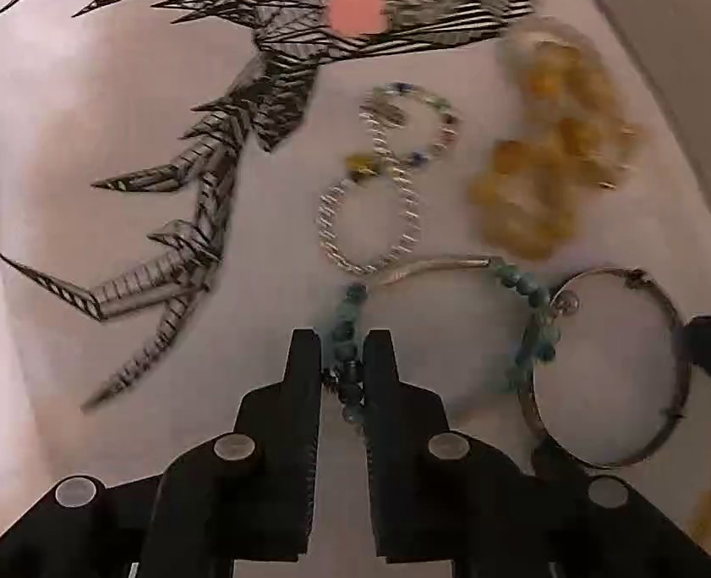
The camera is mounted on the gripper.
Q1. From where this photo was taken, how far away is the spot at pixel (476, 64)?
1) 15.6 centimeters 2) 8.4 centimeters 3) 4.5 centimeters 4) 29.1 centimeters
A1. 1) 15.6 centimeters

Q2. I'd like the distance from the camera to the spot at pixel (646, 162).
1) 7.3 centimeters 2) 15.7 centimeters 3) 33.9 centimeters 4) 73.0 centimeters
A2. 2) 15.7 centimeters

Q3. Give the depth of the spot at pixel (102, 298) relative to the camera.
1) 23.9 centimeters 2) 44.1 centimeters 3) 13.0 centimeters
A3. 3) 13.0 centimeters

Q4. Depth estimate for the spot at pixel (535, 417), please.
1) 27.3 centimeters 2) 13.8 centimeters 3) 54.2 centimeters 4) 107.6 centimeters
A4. 2) 13.8 centimeters

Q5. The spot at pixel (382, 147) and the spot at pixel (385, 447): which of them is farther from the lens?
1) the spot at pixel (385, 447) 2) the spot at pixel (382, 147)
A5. 2) the spot at pixel (382, 147)

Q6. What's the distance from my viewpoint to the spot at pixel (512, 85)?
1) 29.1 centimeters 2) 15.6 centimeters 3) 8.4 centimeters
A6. 2) 15.6 centimeters

